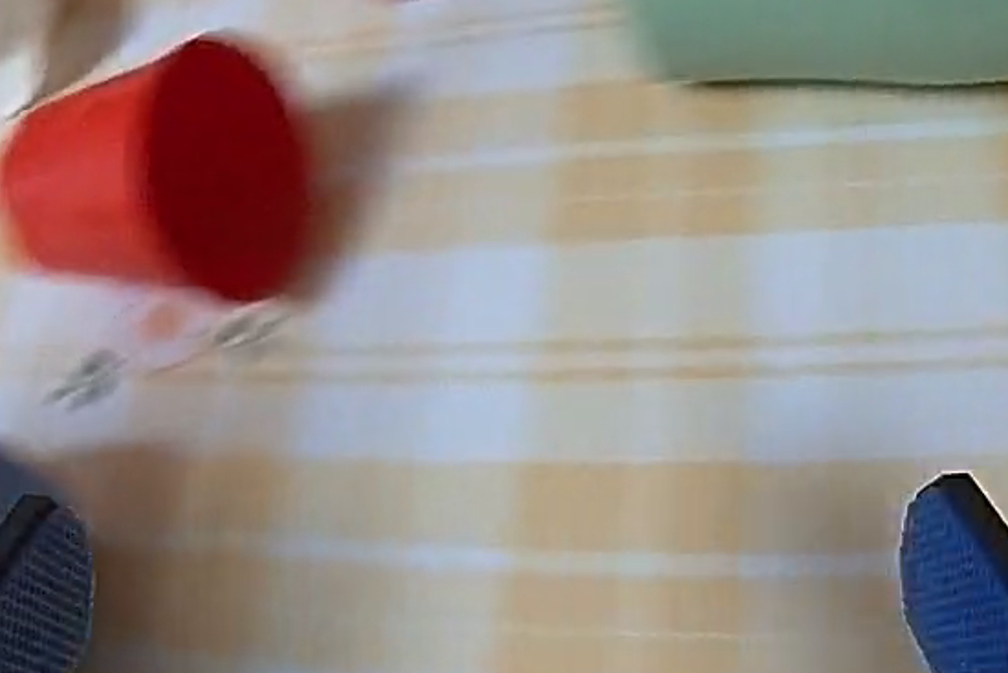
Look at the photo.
The red cup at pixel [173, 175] should sit in the middle of the final image. Adding canvas is not allowed, only trimming: which side, right or left?
[A] right
[B] left
A
Say the red cup is blown leftward. Does it drift toward the middle or the edge of the image?
[A] the middle
[B] the edge
B
